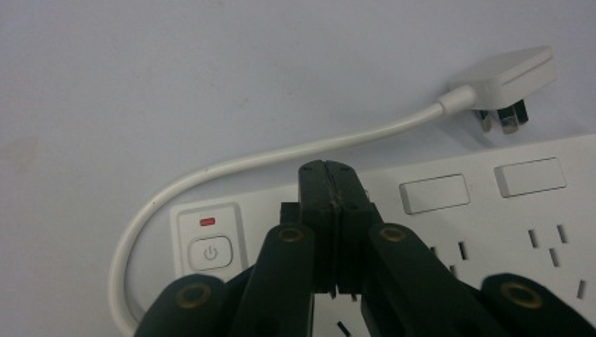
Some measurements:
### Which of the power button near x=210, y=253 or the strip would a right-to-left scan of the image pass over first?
the strip

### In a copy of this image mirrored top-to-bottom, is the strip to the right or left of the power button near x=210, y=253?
right

